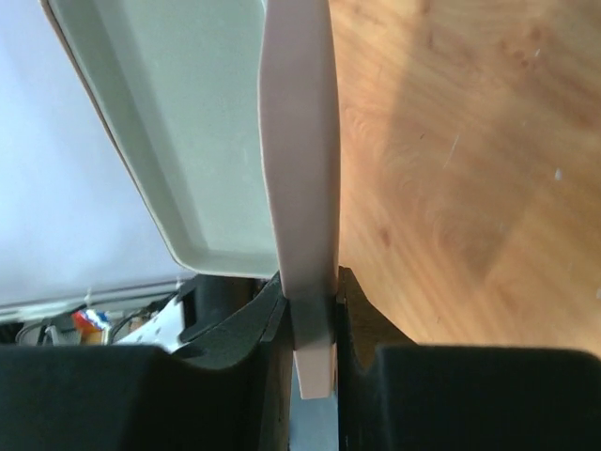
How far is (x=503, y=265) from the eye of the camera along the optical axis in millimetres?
185

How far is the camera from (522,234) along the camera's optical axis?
17.1cm

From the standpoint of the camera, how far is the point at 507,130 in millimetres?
174

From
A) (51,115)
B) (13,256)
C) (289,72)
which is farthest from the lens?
(13,256)

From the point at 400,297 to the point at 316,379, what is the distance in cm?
17.8

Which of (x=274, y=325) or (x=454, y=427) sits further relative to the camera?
(x=274, y=325)

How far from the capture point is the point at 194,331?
415 millimetres

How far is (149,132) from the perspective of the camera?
6.53 inches

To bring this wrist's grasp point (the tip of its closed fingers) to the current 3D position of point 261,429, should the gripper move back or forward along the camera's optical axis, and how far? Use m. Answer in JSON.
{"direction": "back", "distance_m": 0.083}

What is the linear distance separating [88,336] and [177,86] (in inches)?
30.03

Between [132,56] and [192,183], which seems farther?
[192,183]

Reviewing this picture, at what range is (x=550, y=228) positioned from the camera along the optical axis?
0.156m

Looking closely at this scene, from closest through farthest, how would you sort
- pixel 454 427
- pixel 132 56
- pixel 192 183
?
pixel 454 427
pixel 132 56
pixel 192 183

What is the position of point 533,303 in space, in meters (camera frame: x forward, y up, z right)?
(0.169, -0.034, 0.103)

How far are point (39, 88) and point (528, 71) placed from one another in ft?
1.957

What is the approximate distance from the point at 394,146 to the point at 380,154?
0.93 inches

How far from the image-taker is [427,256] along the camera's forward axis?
249mm

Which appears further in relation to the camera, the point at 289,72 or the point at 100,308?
the point at 100,308

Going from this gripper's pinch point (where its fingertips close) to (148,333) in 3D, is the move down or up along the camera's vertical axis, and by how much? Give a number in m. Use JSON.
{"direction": "down", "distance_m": 0.100}

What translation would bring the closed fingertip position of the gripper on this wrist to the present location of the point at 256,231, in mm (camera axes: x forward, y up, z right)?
(56, 16, -28)

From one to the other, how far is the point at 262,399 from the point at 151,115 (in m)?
0.128

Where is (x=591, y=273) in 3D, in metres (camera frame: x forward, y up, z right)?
(0.141, -0.018, 0.108)

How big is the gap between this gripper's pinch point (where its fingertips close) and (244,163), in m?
0.059

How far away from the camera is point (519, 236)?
0.568ft

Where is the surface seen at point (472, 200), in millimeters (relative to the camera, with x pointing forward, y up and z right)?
(202, 13, 89)

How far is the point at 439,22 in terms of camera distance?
0.213 meters

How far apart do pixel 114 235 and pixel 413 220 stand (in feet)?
1.985
